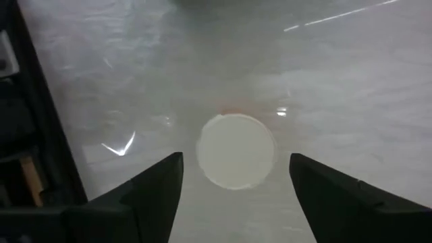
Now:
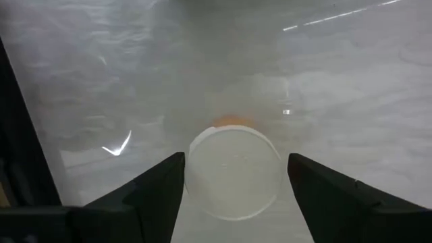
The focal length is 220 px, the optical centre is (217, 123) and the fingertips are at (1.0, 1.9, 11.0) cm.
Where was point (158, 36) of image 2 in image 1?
[166, 40]
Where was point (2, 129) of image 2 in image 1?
[36, 123]
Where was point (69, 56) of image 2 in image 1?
[90, 60]
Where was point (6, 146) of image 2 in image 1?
[39, 138]
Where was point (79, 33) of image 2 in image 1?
[99, 40]
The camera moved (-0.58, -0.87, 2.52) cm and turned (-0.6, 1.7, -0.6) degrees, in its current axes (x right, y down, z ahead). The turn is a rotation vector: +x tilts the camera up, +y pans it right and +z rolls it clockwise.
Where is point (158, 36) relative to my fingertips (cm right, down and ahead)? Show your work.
In image 1: (166, 40)
Lens distortion: small
Corrected for the turn = (166, 40) rotated by (0.6, -1.7, 0.6) degrees = (160, 36)
Shift in x = 160 - 158 = 2 px, too small to triangulate
Estimated depth ≈ 15.8 cm
Right of the camera ≈ -4.3 cm
Down from the camera ≈ -6.4 cm
From the fingertips = (right, down, depth) - fingertips = (-4.3, -6.4, 15.8) - (1.0, 1.9, 11.0) = (-5.3, -8.3, 4.8) cm
Is that point where the fingertips would close? no
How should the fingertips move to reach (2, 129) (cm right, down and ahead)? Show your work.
In image 1: (36, 123)
Lens distortion: small
Corrected for the turn = (36, 123) rotated by (0.6, -1.7, 0.6) degrees = (25, 119)
Shift in x = 25 - 2 = 23 px
Pixels from centre = 25 - 217 = -192 px
Depth = (focal length · move right - pixels from centre · move ahead) / shift = (220 · (-0.58) - (-192) · 2.52) / 23 = (-127.6 - (-483.84)) / 23 = 356.24 / 23 = 15.5 cm
Right of the camera ≈ -15.4 cm
Down from the camera ≈ 0.5 cm
From the fingertips = (right, down, depth) - fingertips = (-15.4, 0.5, 15.5) - (1.0, 1.9, 11.0) = (-16.4, -1.4, 4.5) cm
Is that point where the fingertips would close? no
